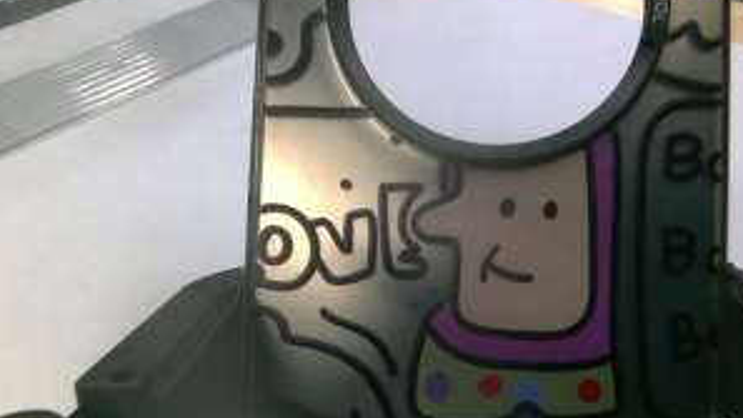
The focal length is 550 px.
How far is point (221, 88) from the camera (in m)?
0.336
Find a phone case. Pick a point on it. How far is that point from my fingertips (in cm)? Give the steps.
Where the fingertips would meet: pixel (470, 294), depth ≈ 11.2 cm
Phone case: pixel (484, 264), depth ≈ 7.5 cm
Ahead = object depth − fingertip depth = 7.5 − 11.2 = -3.7 cm
Right of the fingertips ≈ -0.1 cm
Down from the fingertips ≈ -0.6 cm
Straight-line distance = √(ahead² + right² + down²) = √((-3.7)² + (-0.1)² + (-0.6)²) = 3.7 cm
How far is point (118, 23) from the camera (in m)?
0.422
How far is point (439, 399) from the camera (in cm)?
7.5
